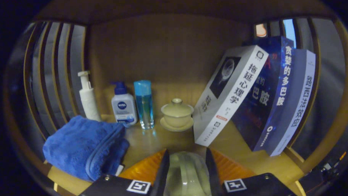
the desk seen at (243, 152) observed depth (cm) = 20.9
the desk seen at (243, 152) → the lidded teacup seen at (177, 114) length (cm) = 17.6
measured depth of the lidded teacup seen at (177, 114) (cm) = 27.8
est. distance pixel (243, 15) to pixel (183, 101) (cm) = 35.5
